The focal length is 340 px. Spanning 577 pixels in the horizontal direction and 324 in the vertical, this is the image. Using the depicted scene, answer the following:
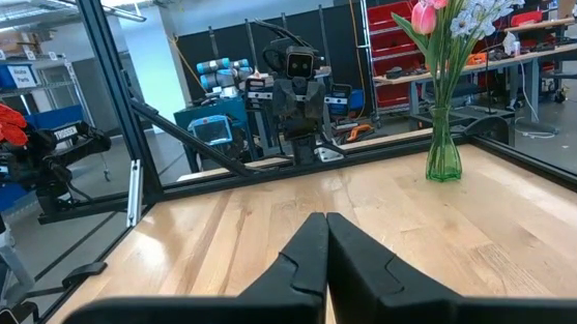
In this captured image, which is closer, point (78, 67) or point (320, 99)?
point (320, 99)

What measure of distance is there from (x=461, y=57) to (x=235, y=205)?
0.470 metres

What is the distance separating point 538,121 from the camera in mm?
3412

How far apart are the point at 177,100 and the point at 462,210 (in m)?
5.220

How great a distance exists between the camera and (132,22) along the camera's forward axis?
507.1 cm

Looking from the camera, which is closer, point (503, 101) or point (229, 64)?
point (229, 64)

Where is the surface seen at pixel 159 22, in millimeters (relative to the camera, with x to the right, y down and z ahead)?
(-1913, -2066, 5001)

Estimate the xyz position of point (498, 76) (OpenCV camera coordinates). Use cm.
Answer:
(229.7, -93.8, 359.4)

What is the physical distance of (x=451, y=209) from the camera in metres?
0.482

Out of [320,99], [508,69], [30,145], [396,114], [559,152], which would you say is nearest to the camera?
[320,99]

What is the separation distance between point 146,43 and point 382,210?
5443 millimetres

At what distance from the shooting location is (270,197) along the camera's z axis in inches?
26.44

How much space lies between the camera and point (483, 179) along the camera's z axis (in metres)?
0.556

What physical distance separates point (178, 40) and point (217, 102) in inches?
101.36

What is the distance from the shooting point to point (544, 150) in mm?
2709

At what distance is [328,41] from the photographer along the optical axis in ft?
14.646

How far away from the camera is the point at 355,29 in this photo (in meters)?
4.346

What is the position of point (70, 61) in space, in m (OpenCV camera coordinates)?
(-2.947, -1.360, 4.585)

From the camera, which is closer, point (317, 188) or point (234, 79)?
point (317, 188)

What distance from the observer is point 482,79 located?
11.729ft

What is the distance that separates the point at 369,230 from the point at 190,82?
4.888 meters

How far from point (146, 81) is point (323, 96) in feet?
17.354

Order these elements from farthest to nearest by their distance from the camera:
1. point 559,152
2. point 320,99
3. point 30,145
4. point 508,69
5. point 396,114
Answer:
point 396,114, point 508,69, point 559,152, point 30,145, point 320,99
